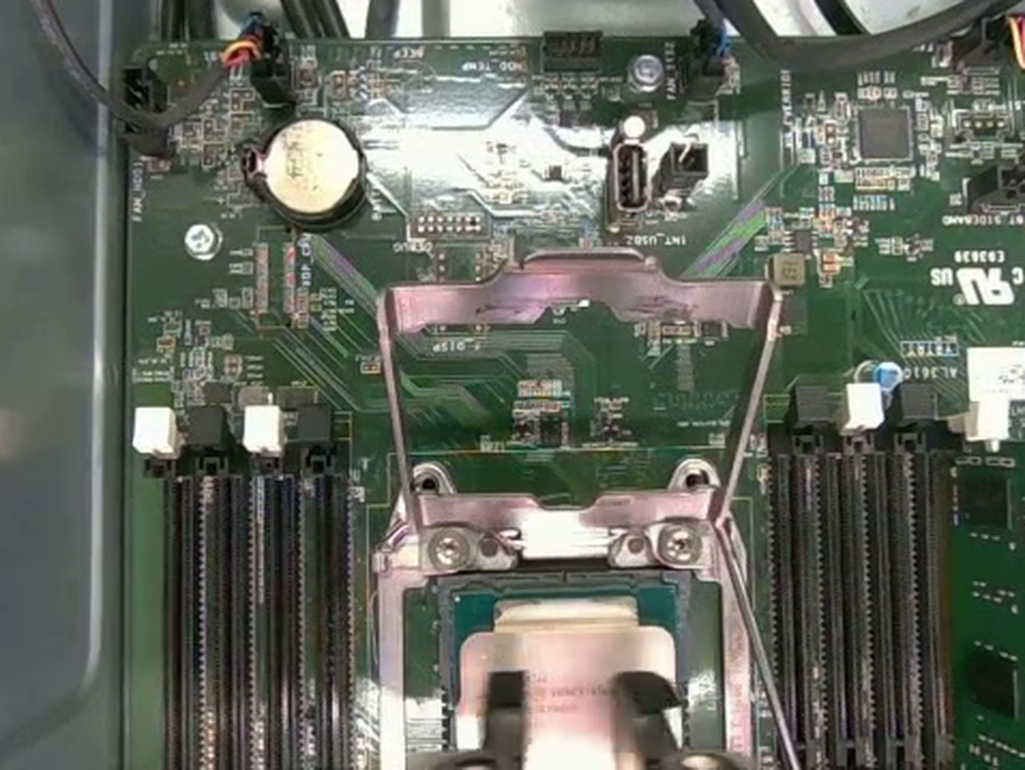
The coin battery is roughly 0.9 inches across.
From where the picture was taken, the cpu cover is about 7.0 inches away.
From the viewpoint of this photo, the coin battery is 6.9 inches away.
